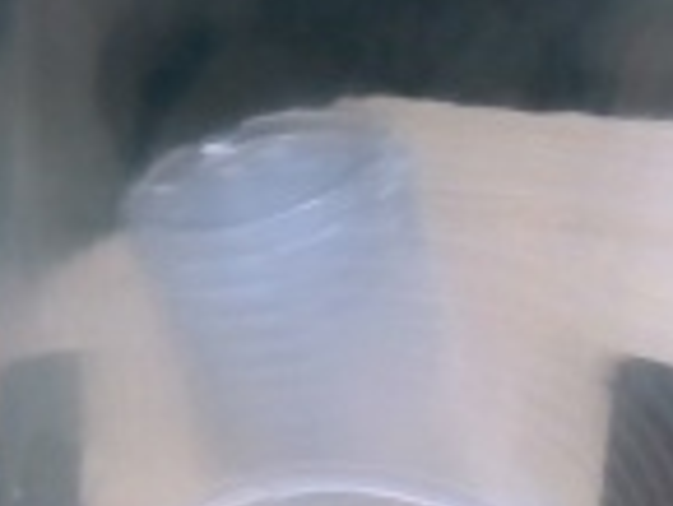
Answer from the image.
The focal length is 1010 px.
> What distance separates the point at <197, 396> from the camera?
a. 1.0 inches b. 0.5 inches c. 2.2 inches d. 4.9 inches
c.
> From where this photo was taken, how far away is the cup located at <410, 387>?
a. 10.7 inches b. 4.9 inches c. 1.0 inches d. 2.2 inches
d.
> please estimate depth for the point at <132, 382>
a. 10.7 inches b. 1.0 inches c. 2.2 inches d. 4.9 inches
c.
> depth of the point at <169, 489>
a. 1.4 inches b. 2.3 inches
b.
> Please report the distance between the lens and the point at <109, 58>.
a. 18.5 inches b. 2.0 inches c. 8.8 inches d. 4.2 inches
b.
